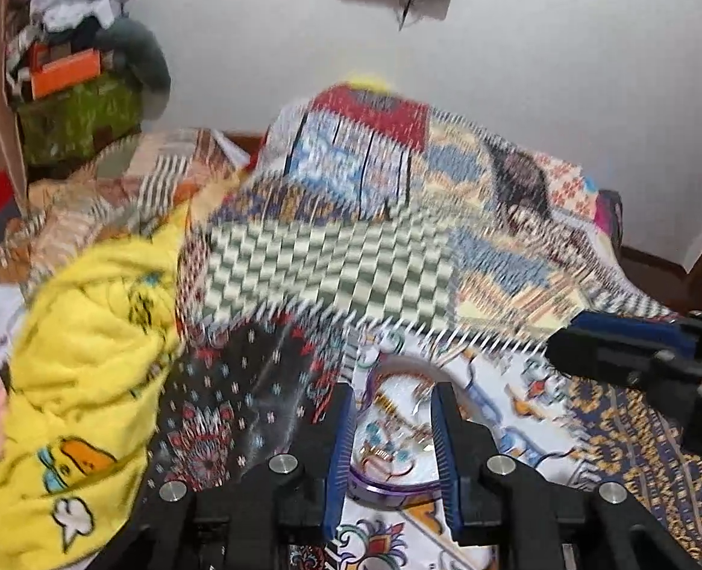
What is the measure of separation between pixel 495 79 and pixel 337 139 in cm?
100.9

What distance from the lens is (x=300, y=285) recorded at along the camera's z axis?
309 millimetres

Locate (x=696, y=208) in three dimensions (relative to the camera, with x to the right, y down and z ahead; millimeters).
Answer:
(1904, -469, 1363)

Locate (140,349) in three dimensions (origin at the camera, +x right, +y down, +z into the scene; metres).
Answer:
(-0.218, 0.063, 0.332)

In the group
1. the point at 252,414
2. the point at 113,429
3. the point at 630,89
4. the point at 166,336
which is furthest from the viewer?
the point at 630,89

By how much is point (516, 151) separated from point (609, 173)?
105.0 centimetres

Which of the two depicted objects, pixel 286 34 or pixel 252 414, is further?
pixel 286 34

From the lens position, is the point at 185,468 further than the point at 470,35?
No

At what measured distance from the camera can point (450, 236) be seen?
38.8 cm

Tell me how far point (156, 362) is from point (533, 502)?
37.2 centimetres

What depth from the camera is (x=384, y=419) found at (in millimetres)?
218

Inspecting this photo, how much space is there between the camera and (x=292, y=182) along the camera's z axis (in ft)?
1.694

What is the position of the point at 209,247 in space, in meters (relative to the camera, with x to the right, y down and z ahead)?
(-0.150, -0.040, 0.371)

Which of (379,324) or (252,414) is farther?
(379,324)

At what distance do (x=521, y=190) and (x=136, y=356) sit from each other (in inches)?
27.82

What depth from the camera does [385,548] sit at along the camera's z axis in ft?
0.576

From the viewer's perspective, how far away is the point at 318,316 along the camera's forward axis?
28.8 cm

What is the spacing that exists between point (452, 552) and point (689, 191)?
7.173 feet

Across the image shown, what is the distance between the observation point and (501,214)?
62.6 centimetres

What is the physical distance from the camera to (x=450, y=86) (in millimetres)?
1266

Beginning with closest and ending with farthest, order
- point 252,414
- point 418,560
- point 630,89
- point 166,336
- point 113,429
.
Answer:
point 418,560, point 252,414, point 113,429, point 166,336, point 630,89

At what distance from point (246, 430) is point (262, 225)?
0.763 feet

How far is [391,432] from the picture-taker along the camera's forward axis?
21.1cm
